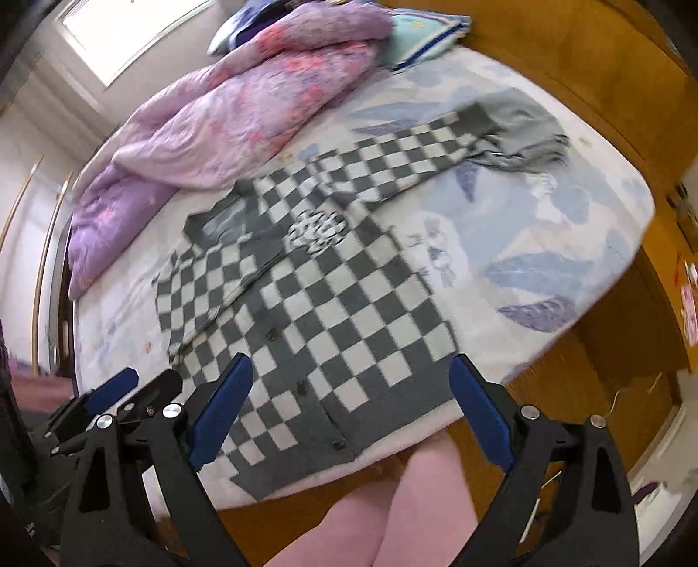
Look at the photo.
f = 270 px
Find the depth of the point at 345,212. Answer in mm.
Maybe 505 mm.
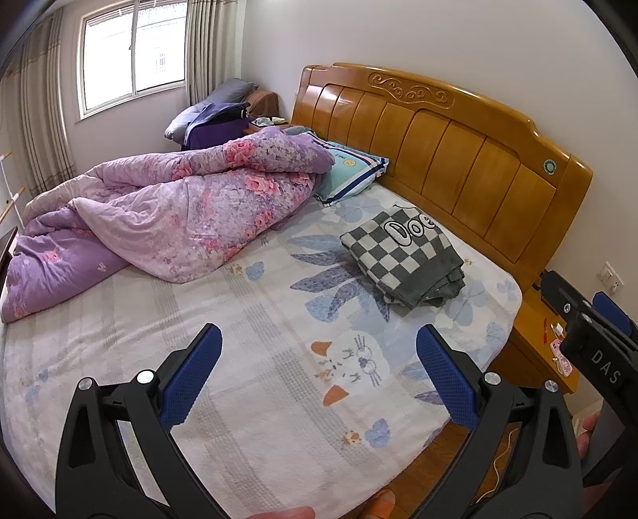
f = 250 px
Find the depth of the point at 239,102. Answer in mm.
Maybe 1900 mm.
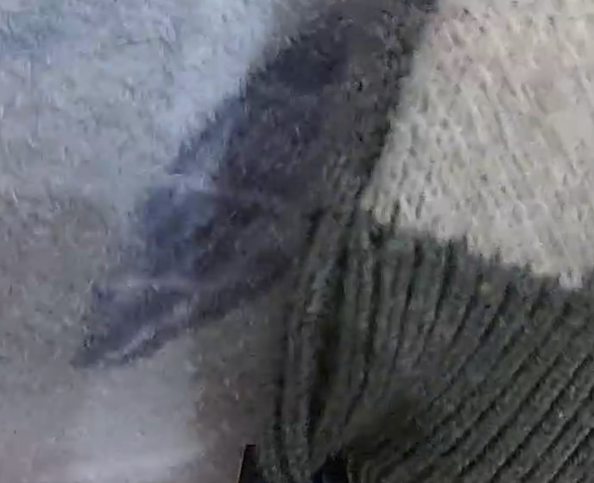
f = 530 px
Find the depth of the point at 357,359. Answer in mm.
Maybe 90 mm.
